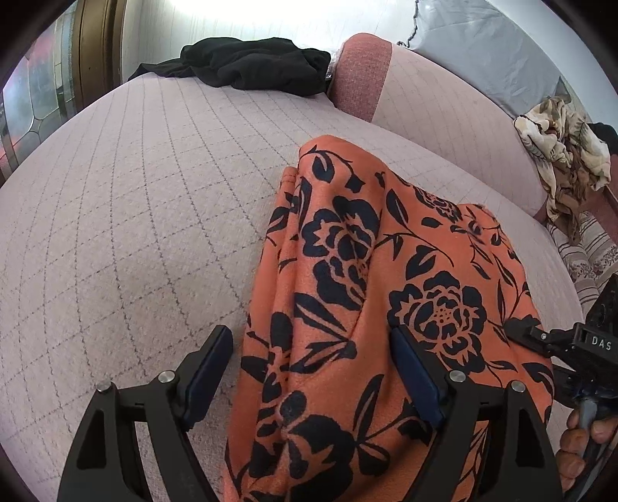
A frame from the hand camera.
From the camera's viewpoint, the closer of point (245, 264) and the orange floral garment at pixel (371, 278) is the orange floral garment at pixel (371, 278).
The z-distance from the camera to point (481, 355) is 11 centimetres.
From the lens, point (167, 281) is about 13 centimetres away.
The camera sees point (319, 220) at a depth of 11 centimetres.
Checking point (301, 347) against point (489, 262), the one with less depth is point (301, 347).
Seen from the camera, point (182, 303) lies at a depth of 12 centimetres.
